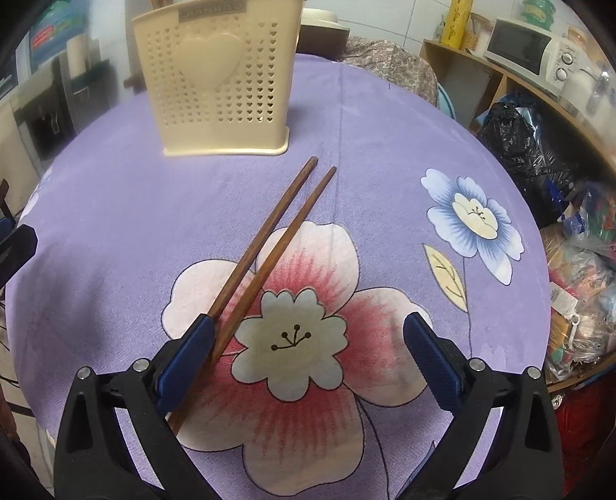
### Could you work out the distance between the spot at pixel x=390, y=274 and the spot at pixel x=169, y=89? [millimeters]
~232 millimeters

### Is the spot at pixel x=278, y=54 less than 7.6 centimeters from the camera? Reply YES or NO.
NO

